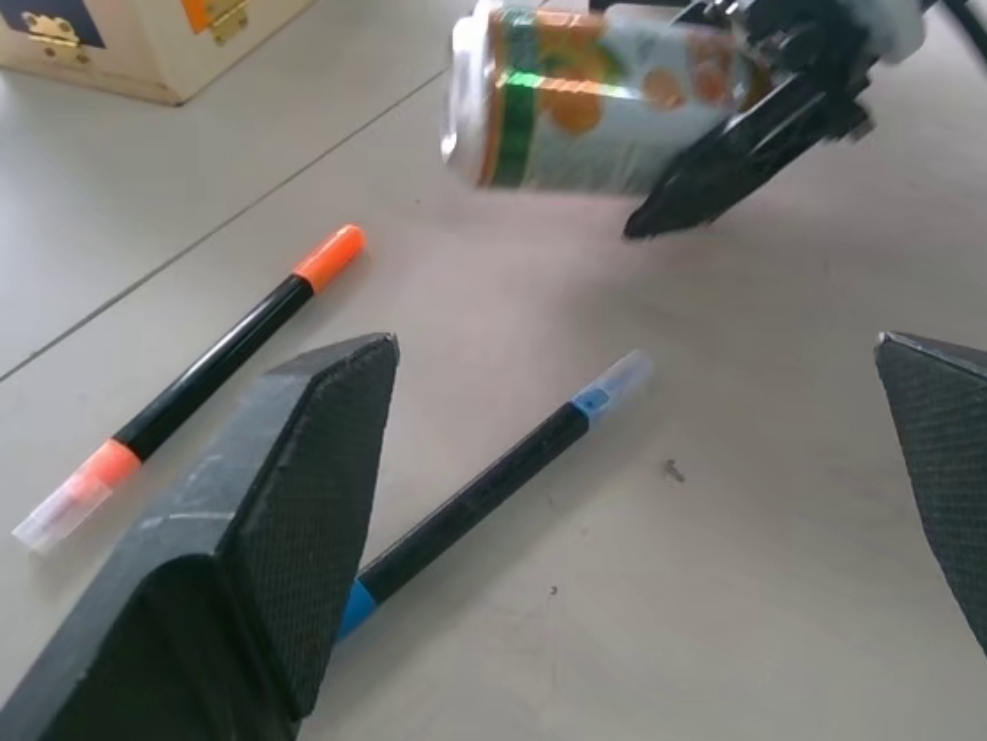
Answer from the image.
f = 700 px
With the gripper opened to 40 millimetres, will the orange juice can near (x=568, y=101) fit between the fingers? Write 1 for yes and 0 for no. -> 0
How far is the orange juice can near (x=568, y=101) located from the blue-ended pen near (x=407, y=557)? Answer in millimeters. A rough figure will do. Write numbers in words. -> One hundred forty-two millimetres.
What would a ruler say the orange juice can near (x=568, y=101) is, lengthwise? Answer in millimeters. A rough figure will do. Write numbers in words. -> Ninety-one millimetres.
